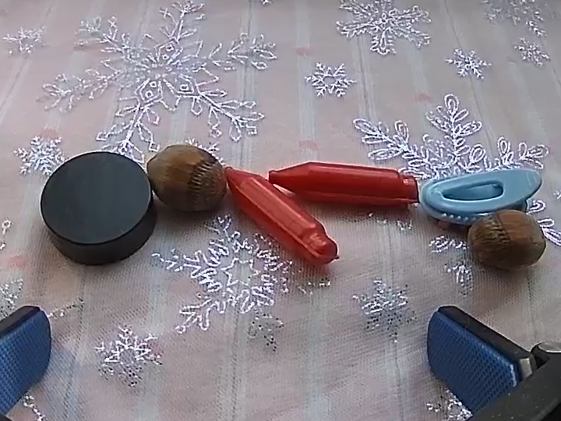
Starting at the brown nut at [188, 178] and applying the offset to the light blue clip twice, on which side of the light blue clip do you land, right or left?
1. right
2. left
1
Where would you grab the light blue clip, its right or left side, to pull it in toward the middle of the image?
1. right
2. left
2
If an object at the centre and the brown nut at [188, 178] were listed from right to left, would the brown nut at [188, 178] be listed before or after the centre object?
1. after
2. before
1
